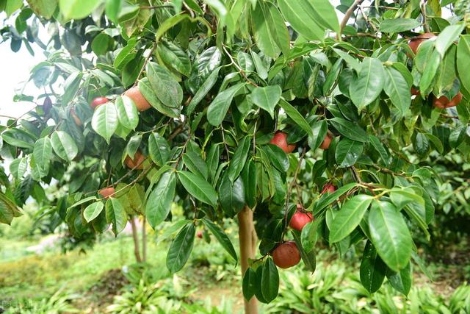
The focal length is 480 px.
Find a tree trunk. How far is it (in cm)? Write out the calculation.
Location: (135, 240)
Edge pixels: (132, 217), (139, 262)
Size in the image = sqrt((139 - 132)^2 + (262 - 217)^2) = 46 px
Actual size ≈ 42.7 cm
Depth = focal length * actual size / size in the image = 480 * 42.7 / 46 = 445.6 cm
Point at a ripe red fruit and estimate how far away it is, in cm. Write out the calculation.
Location: (286, 255)
Edge pixels: (274, 262), (297, 248)
Size in the image = sqrt((297 - 274)^2 + (262 - 248)^2) = 27 px
Actual size ≈ 7.5 cm
Depth = focal length * actual size / size in the image = 480 * 7.5 / 27 = 133.3 cm
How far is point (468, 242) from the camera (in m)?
5.025
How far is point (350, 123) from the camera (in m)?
1.271
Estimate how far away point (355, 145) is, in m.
1.243
